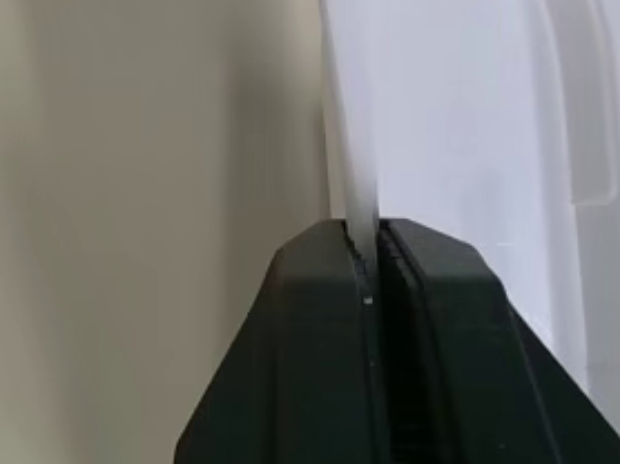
Query: Please verify whether the lens is less than 400 mm from the spot at pixel 21,25. Return a boolean.
Result: true
Query: Guess how far the spot at pixel 54,411 is from the lens.
Result: 161 mm
Query: How far does the camera sit from the spot at pixel 393,288?
Result: 83 mm
Query: what depth is the spot at pixel 333,378 at
Result: 70 mm
